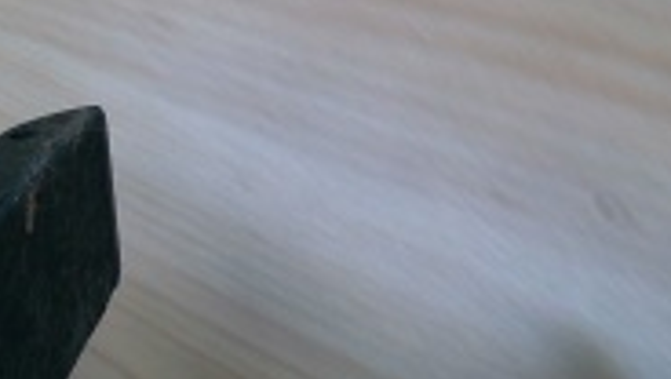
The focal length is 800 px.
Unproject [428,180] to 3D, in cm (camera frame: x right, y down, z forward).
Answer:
(1.5, -0.2, 13.0)

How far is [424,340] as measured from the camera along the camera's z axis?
0.119m

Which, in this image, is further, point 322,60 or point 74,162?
point 322,60

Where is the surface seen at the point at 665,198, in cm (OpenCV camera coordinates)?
(5.5, 0.1, 13.0)

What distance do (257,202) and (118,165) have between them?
0.024 m

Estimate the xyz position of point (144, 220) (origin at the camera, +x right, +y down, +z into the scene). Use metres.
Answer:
(-0.030, 0.005, 0.126)

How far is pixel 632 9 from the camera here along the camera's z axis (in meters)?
0.147

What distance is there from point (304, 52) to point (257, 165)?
0.078 feet

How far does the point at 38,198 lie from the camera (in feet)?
0.242

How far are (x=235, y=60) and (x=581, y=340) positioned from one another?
0.074m

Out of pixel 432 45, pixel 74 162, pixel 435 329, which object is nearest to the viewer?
pixel 74 162

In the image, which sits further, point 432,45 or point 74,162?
point 432,45

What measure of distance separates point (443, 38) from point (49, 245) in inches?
3.45

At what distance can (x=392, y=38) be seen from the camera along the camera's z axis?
0.142 meters

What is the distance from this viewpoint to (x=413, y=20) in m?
0.144

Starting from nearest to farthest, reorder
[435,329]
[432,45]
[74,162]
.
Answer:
1. [74,162]
2. [435,329]
3. [432,45]

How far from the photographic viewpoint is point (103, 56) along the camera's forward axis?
0.139 m

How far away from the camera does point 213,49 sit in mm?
140

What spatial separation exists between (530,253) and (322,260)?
0.107 ft

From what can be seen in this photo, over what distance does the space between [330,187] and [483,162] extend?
26 mm

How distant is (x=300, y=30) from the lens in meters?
0.143

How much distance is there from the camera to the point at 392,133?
0.440ft

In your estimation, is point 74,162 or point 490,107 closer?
point 74,162
